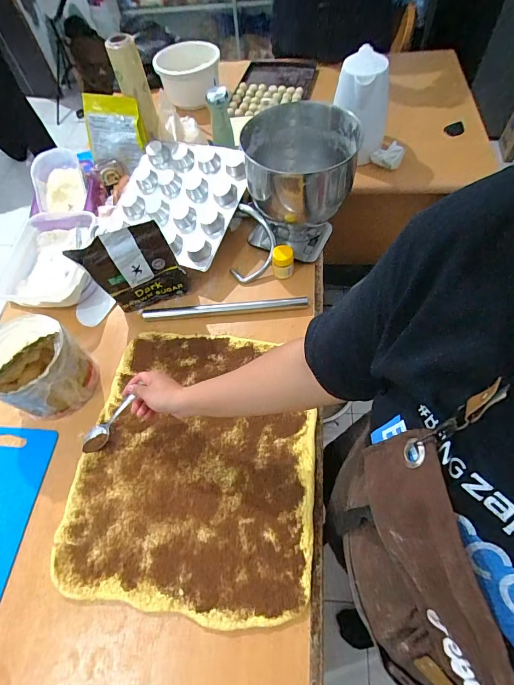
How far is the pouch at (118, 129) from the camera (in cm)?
92.2
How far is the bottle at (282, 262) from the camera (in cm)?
80.1
